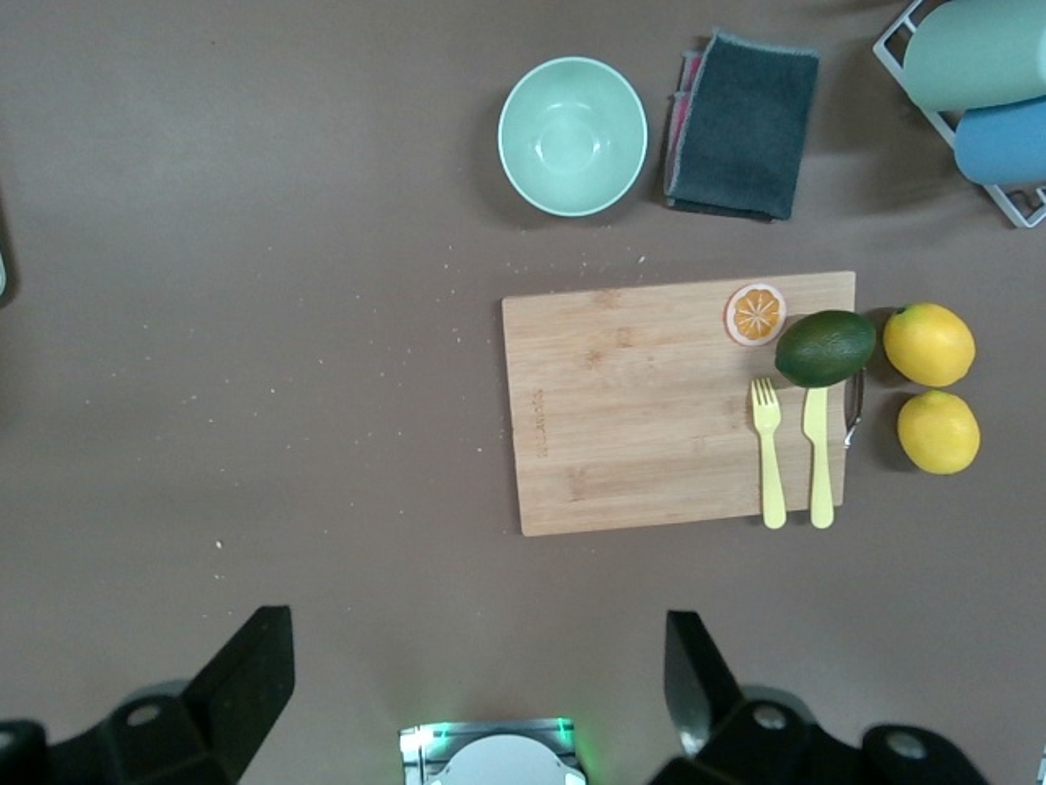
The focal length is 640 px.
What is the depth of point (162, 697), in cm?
11.0
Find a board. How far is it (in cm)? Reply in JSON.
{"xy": [654, 409], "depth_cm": 60.5}
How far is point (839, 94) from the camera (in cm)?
55.4
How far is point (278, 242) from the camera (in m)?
0.566
